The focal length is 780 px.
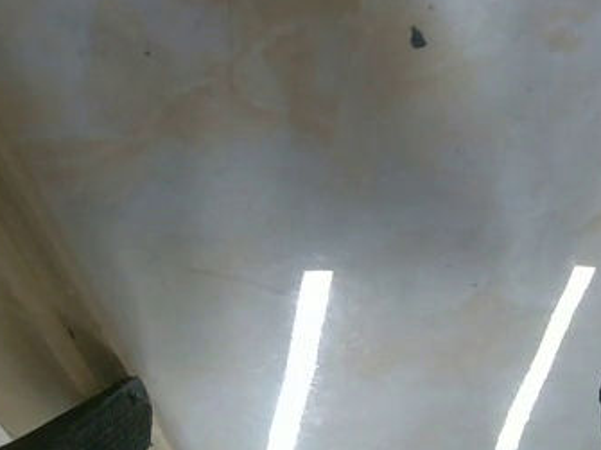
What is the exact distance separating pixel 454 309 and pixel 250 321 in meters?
0.044

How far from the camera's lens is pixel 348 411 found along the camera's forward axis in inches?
7.05

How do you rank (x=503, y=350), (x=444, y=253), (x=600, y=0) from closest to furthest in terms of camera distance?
(x=600, y=0)
(x=444, y=253)
(x=503, y=350)

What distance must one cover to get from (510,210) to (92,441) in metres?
0.087

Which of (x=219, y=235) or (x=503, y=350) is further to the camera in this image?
(x=503, y=350)

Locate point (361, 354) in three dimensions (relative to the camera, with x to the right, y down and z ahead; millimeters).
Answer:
(13, 28, 167)

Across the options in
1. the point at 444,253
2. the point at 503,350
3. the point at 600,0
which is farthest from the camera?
the point at 503,350

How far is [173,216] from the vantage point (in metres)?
0.136

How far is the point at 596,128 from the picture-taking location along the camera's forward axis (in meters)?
0.142

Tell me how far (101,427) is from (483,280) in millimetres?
82

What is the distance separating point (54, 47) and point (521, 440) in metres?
0.153

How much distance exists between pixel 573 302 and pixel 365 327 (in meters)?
0.050

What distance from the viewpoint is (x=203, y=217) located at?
0.451 feet

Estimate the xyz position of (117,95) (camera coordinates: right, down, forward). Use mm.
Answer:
(-27, -19, 121)

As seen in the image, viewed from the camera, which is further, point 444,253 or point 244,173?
point 444,253

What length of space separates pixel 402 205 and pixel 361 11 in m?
0.039

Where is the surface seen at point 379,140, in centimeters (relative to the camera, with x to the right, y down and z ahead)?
(1.4, -1.4, 13.5)

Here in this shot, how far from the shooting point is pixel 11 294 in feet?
0.403

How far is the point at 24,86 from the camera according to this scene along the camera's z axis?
4.61 inches

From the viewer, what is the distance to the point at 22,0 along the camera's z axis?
0.110 metres

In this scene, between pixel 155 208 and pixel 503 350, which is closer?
pixel 155 208

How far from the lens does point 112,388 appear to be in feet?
0.452

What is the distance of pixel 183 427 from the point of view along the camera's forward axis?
0.170 metres
